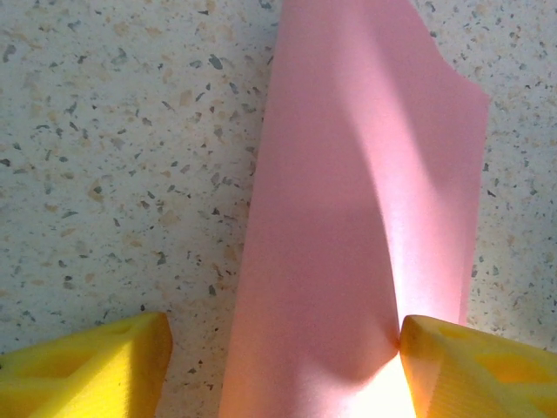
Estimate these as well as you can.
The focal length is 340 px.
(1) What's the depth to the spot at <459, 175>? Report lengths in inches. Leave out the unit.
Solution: 4.8
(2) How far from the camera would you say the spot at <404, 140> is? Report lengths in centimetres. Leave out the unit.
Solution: 11.0
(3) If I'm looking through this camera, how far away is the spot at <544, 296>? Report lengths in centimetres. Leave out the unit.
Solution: 13.1
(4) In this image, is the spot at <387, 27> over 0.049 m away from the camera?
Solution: Yes.
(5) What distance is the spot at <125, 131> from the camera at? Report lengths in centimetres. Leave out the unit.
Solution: 9.6
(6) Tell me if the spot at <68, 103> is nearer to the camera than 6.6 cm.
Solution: No.
